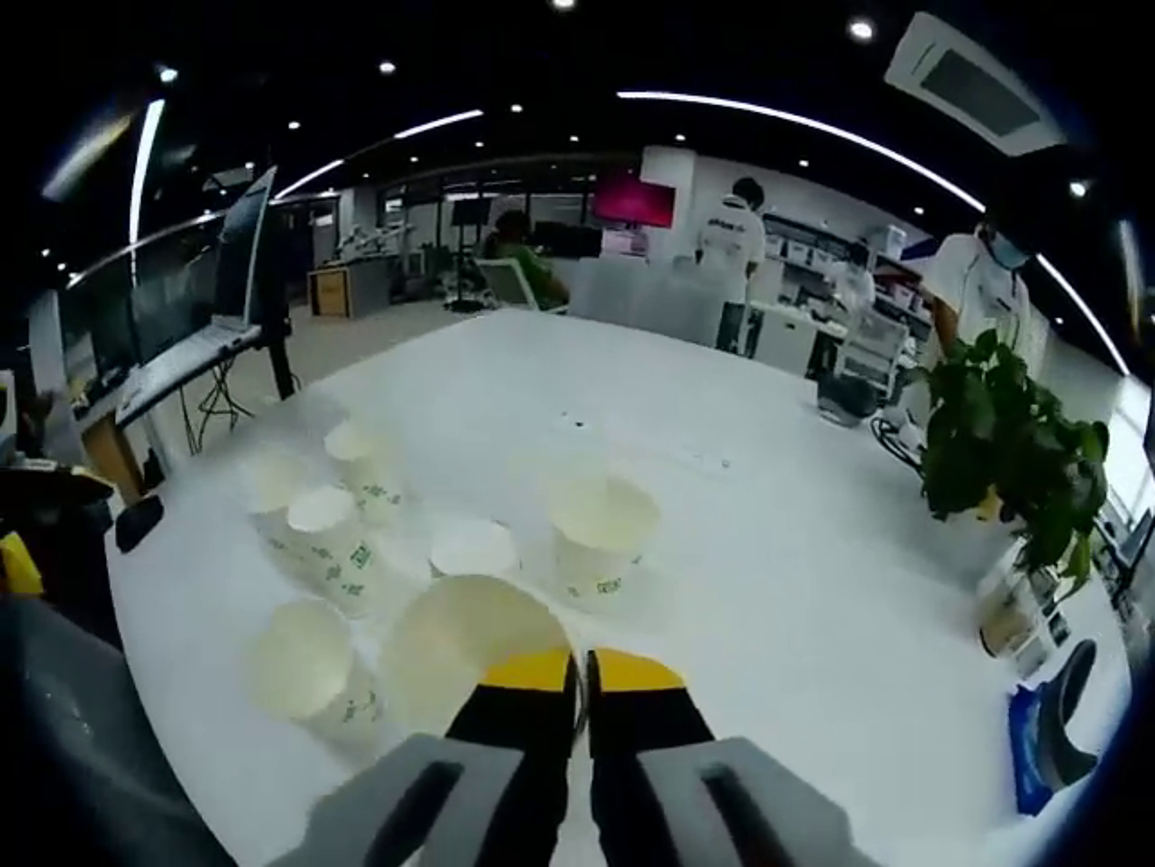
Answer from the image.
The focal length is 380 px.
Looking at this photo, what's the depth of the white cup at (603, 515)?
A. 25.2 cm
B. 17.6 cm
A
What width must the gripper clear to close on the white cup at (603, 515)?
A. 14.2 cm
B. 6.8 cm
B
